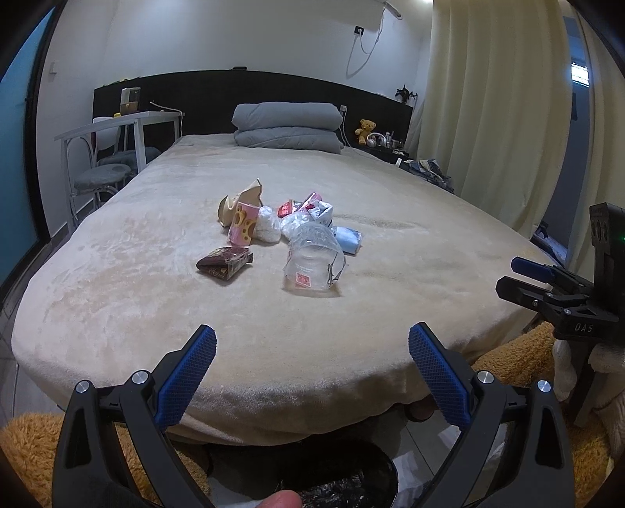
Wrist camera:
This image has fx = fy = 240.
How much depth separates the surface at (x=338, y=408) from the surface at (x=299, y=173) in centimeters? Answer: 52.6
Which object, the surface at (x=338, y=131) or the surface at (x=425, y=251), has more distance to the camera? Answer: surface at (x=338, y=131)
How far is the surface at (x=303, y=63) from where the picture was taken in centimeters? Answer: 156.2
Who is nearer to the camera, the surface at (x=395, y=117) or the surface at (x=283, y=355)? Answer: surface at (x=283, y=355)
